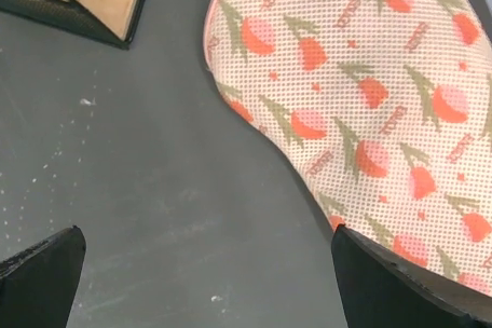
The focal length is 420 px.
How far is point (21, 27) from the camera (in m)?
0.36
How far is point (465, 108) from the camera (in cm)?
28.2
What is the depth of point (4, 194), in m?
0.37
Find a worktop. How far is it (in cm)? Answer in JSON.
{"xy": [142, 186], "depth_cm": 35.7}
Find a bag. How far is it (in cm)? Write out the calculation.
Pixel: (391, 99)
Edge pixels: (304, 181), (488, 39)
Span in the image = sqrt((488 - 304)^2 + (181 - 39)^2) = 232 px
Real span: about 15.5 cm
Depth = focal length * real span / span in the image = 420 * 15.5 / 232 = 28.1 cm
